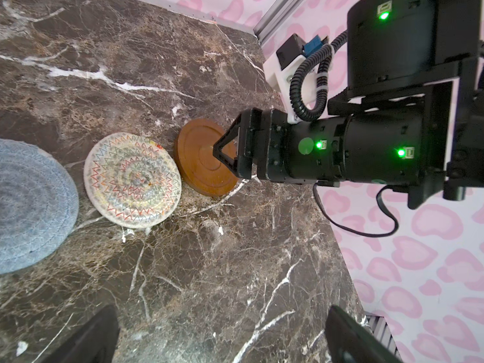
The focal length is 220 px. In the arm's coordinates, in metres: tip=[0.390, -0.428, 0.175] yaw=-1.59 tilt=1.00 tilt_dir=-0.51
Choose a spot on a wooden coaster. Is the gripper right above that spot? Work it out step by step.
Wooden coaster: pixel (205, 173)
Spot straight below the gripper: (120, 301)
Gap right in the picture ≈ 0.086 m
Gap up in the picture ≈ 0.148 m
Picture right, in the arm's axes = (cos(yaw), sin(yaw)) = (cos(-1.59), sin(-1.59)) = (-0.019, -1.000)
Picture up, in the arm's axes = (-sin(yaw), cos(yaw)) = (1.000, -0.019)
Move = gap right * picture right + gap up * picture up = 0.086 * (-0.019, -1.000) + 0.148 * (1.000, -0.019) = (0.146, -0.089) m
New position = tip + move = (0.390, -0.428) + (0.146, -0.089) = (0.536, -0.517) m
Distance to move = sqrt(0.146^2 + (-0.089)^2) = 0.171 m
Lined up (within 0.02 m)? 0.171 >= 0.02, so no
